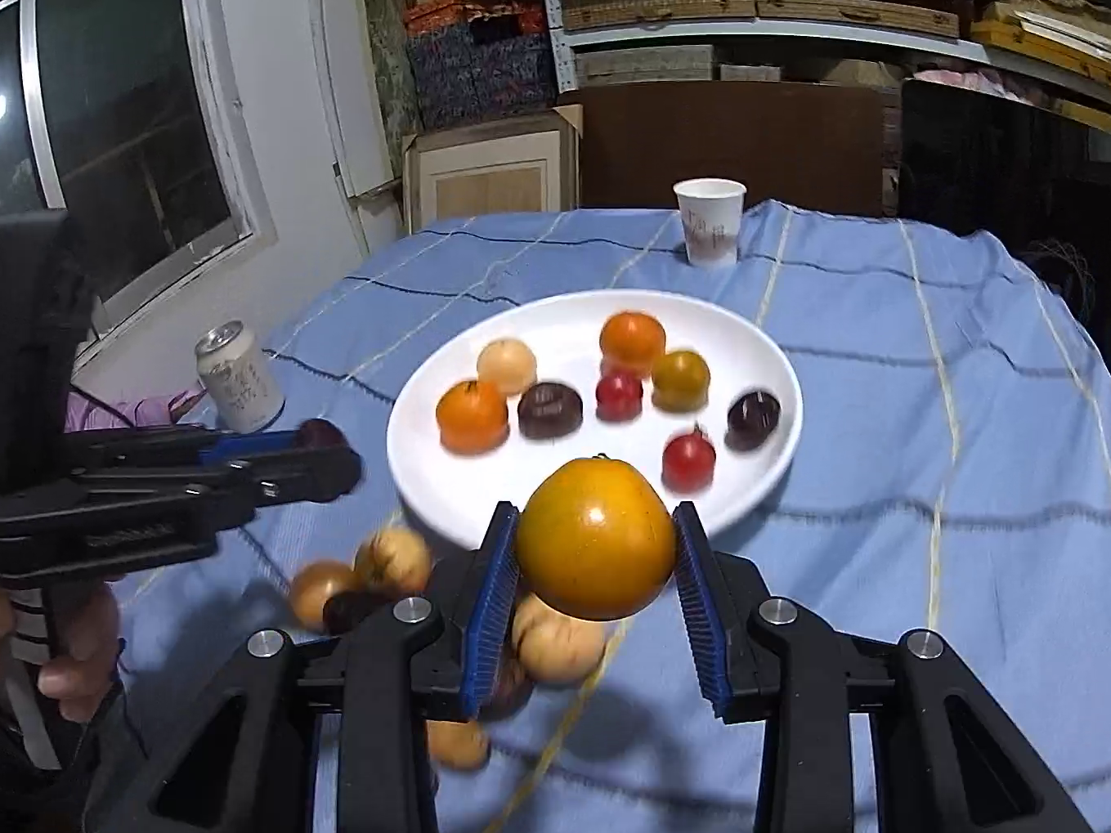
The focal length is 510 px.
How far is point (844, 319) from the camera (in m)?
0.401
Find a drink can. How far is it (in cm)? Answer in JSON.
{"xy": [239, 378], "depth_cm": 34.8}
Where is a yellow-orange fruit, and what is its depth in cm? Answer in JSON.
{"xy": [597, 539], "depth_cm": 10.2}
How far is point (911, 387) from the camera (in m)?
0.314
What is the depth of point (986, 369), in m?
0.295
